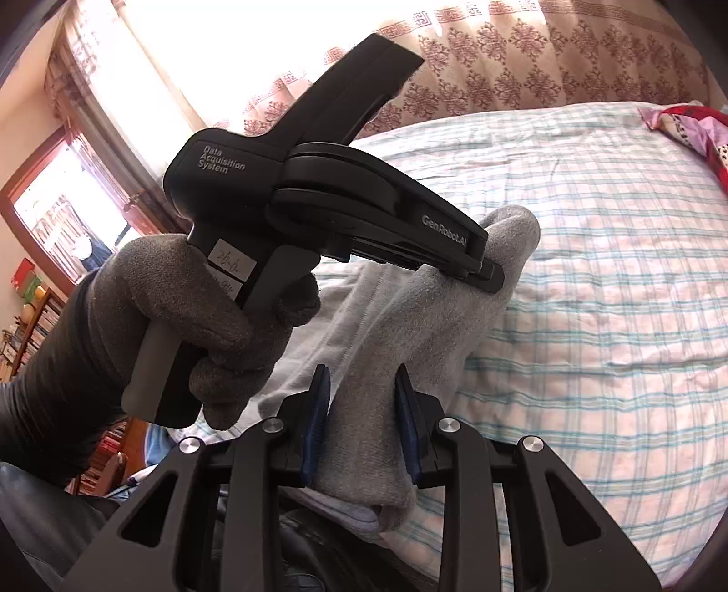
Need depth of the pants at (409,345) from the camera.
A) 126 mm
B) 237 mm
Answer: A) 126 mm
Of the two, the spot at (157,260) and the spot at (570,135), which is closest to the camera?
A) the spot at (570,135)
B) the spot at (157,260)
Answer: B) the spot at (157,260)
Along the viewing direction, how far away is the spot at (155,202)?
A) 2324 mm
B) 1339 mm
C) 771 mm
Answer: B) 1339 mm
